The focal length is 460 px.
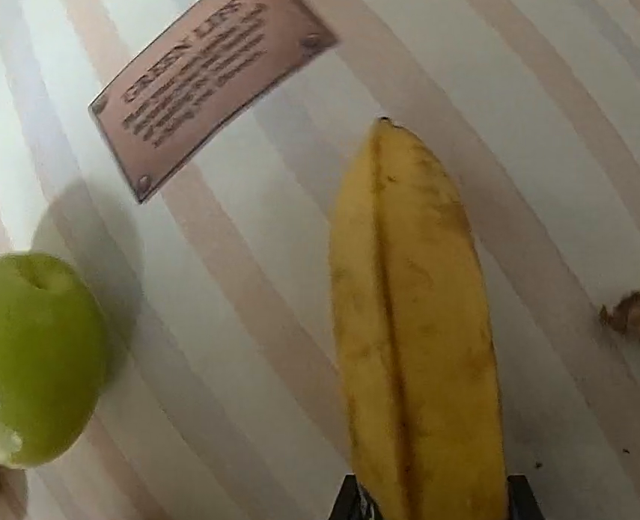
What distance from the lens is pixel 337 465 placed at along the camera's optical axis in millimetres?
106

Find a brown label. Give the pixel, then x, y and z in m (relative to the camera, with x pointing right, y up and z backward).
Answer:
(212, 77), at (-0.031, 0.051, -0.118)

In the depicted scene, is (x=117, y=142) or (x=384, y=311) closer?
(x=384, y=311)

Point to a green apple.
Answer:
(25, 361)

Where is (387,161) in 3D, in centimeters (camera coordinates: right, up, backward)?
(1.3, 2.1, -9.4)

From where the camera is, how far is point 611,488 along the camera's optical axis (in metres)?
0.087

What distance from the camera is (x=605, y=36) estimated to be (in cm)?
9.2

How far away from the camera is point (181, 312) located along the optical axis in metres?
0.117

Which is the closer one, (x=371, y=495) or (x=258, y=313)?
(x=371, y=495)

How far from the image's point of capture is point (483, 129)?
0.099m

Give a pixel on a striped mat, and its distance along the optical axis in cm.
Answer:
[579,122], 9.3 cm

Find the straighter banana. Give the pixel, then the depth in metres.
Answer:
(407,339), 0.087 metres

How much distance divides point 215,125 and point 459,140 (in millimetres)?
63

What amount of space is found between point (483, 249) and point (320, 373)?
0.048 metres

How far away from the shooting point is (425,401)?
0.278 feet

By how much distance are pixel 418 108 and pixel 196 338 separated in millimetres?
78

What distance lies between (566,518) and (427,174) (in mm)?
92

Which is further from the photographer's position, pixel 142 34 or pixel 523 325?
pixel 142 34

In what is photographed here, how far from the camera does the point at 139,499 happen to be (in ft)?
0.400

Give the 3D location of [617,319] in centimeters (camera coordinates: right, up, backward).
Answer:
(6.8, -1.1, -9.0)

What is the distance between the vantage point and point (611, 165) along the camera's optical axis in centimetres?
9.1
